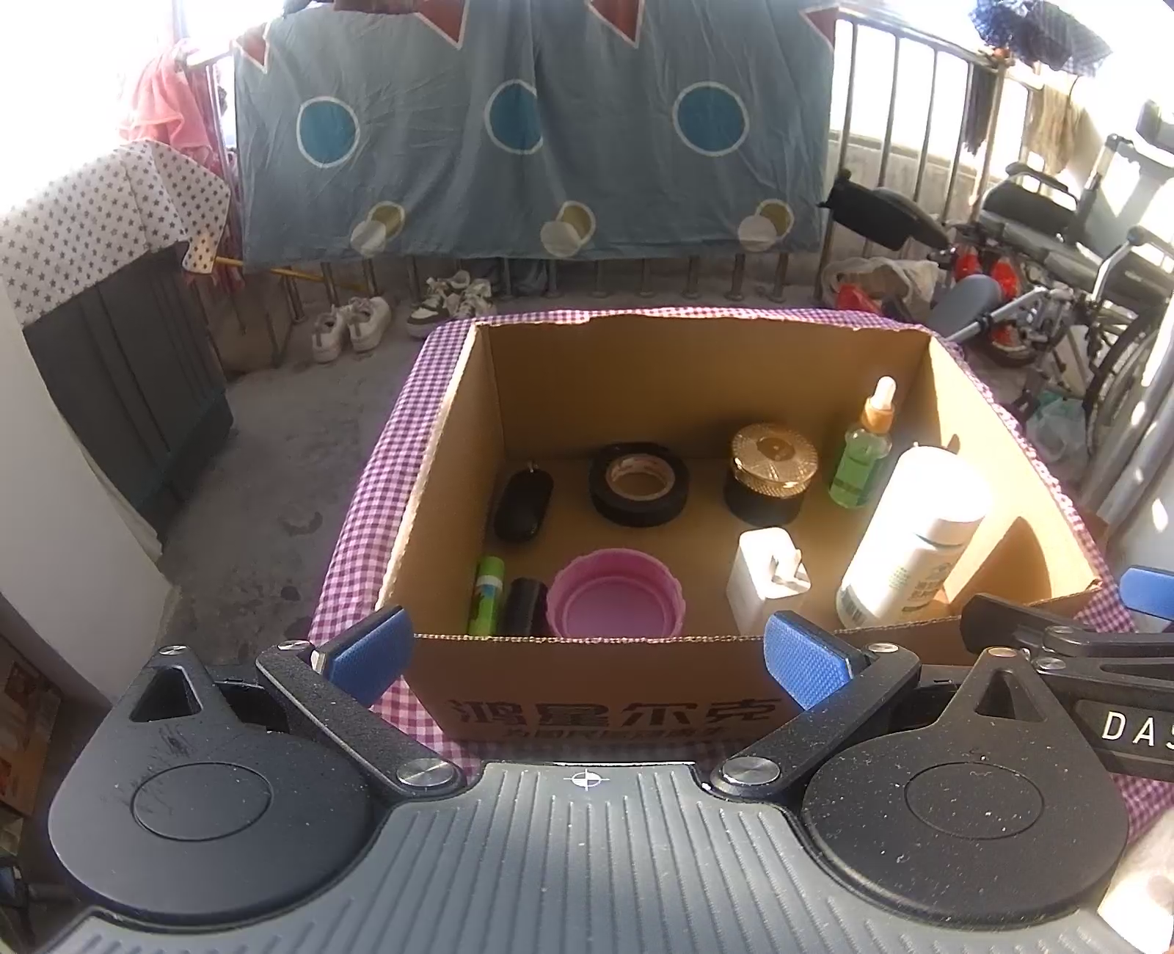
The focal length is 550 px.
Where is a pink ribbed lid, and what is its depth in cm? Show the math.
Pixel: (615, 596)
Opposite edges: (547, 593), (682, 593)
Apparent span = 682 − 547 = 135 px
Real span ≈ 6.6 cm
Depth = focal length × real span ÷ apparent span = 550 × 6.6 ÷ 135 = 26.9 cm
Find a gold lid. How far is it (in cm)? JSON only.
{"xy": [773, 470], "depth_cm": 30.2}
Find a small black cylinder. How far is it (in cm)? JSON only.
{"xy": [527, 606], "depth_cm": 26.7}
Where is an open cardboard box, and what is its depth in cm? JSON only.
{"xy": [456, 441], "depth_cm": 25.4}
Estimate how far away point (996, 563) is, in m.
0.231
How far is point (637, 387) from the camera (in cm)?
33.3
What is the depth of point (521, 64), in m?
1.062
